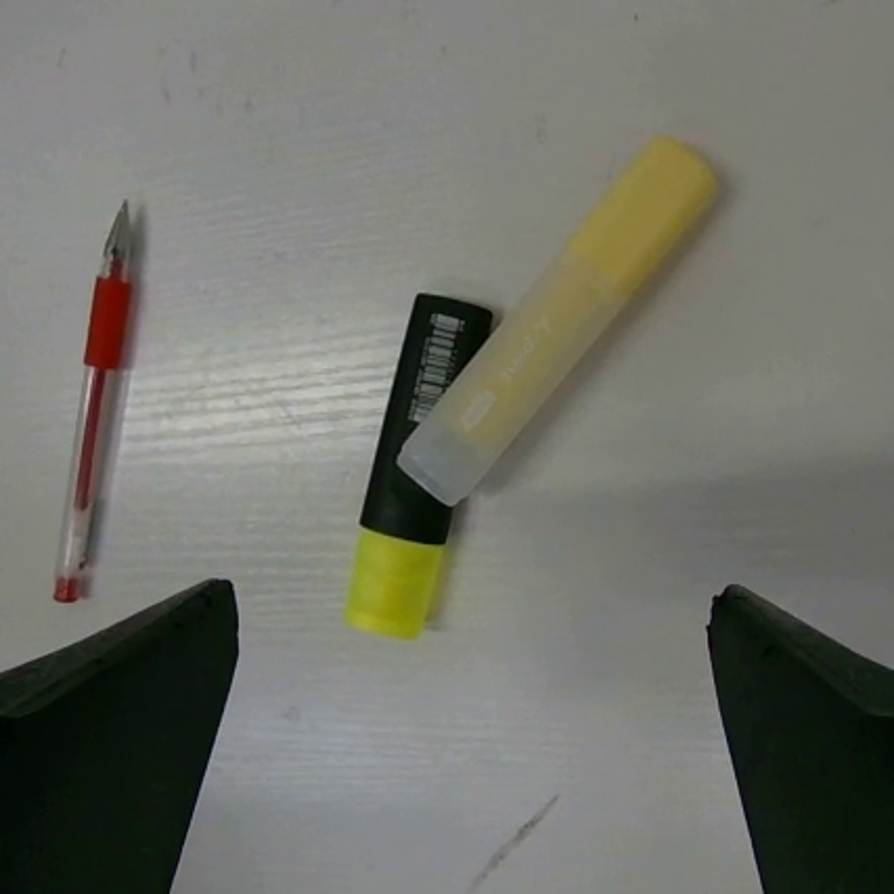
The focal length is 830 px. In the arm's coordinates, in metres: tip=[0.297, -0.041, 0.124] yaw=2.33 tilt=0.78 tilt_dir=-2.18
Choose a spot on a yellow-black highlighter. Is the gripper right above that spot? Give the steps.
Yellow-black highlighter: pixel (400, 493)
Spot straight below the gripper: (552, 519)
Gap right in the image ≈ -0.044 m
Gap up in the image ≈ 0.009 m
Image right, in the arm's axes = (cos(yaw), sin(yaw)) = (cos(2.33), sin(2.33)) = (-0.688, 0.725)
Image up, in the arm's axes = (-sin(yaw), cos(yaw)) = (-0.725, -0.688)
Move = gap right · image right + gap up · image up = -0.044 · (-0.688, 0.725) + 0.009 · (-0.725, -0.688) = (0.024, -0.038) m
Goal = tip + move = (0.297, -0.041) + (0.024, -0.038) = (0.321, -0.079) m
Length of the move = √(0.024² + (-0.038)²) = 0.045 m
Lined up (within 0.02 m)? 0.045 ≥ 0.02, so no
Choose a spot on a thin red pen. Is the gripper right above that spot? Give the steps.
Thin red pen: pixel (93, 430)
Spot straight below the gripper: (552, 519)
Gap right in the image ≈ -0.156 m
Gap up in the image ≈ 0.026 m
Image right, in the arm's axes = (cos(yaw), sin(yaw)) = (cos(2.33), sin(2.33)) = (-0.688, 0.725)
Image up, in the arm's axes = (-sin(yaw), cos(yaw)) = (-0.725, -0.688)
Move = gap right · image right + gap up · image up = -0.156 · (-0.688, 0.725) + 0.026 · (-0.725, -0.688) = (0.088, -0.131) m
Goal = tip + move = (0.297, -0.041) + (0.088, -0.131) = (0.385, -0.172) m
Length of the move = √(0.088² + (-0.131)²) = 0.158 m
Lined up (within 0.02 m)? 0.158 ≥ 0.02, so no
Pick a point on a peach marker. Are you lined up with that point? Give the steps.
Peach marker: pixel (557, 315)
Spot straight below the gripper: (552, 519)
Gap right in the image ≈ 0.004 m
Gap up in the image ≈ 0.060 m
Image right, in the arm's axes = (cos(yaw), sin(yaw)) = (cos(2.33), sin(2.33)) = (-0.688, 0.725)
Image up, in the arm's axes = (-sin(yaw), cos(yaw)) = (-0.725, -0.688)
Move = gap right · image right + gap up · image up = 0.004 · (-0.688, 0.725) + 0.060 · (-0.725, -0.688) = (-0.046, -0.038) m
Goal = tip + move = (0.297, -0.041) + (-0.046, -0.038) = (0.251, -0.079) m
Length of the move = √((-0.046)² + (-0.038)²) = 0.060 m
Lined up (within 0.02 m)? 0.060 ≥ 0.02, so no
